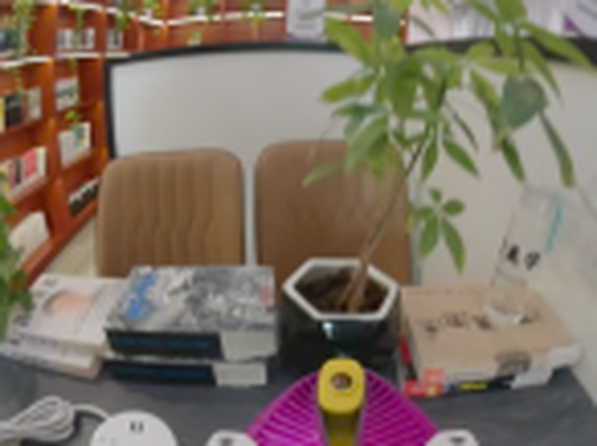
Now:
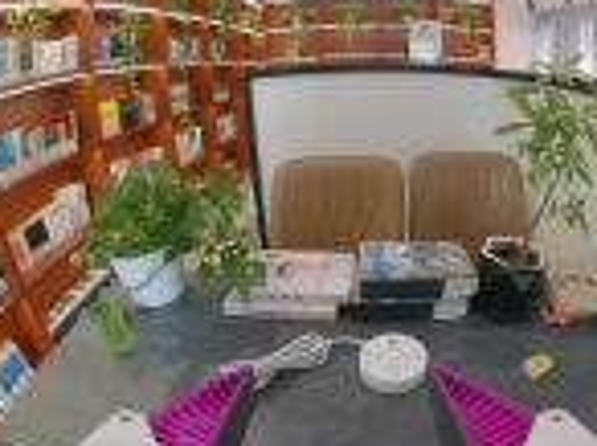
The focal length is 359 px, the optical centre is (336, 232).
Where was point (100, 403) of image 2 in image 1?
out of view
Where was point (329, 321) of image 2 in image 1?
[87, 377]
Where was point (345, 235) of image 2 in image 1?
[178, 246]
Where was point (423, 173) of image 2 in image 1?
[272, 168]
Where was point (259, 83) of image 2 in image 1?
[121, 71]
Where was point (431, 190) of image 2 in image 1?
[283, 188]
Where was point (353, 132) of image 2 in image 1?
[216, 122]
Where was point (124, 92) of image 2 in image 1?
[10, 88]
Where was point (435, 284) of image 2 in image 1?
[207, 339]
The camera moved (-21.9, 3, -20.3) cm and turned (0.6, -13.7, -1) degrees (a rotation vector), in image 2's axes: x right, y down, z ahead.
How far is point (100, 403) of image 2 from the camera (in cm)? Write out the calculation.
Same point in image 1: out of view, so can't triangulate
Depth ≈ 42.4 cm
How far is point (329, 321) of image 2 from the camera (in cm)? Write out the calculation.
Same point in image 1: (87, 377)
Lens distortion: too large to triangulate
Depth ≈ 61.6 cm
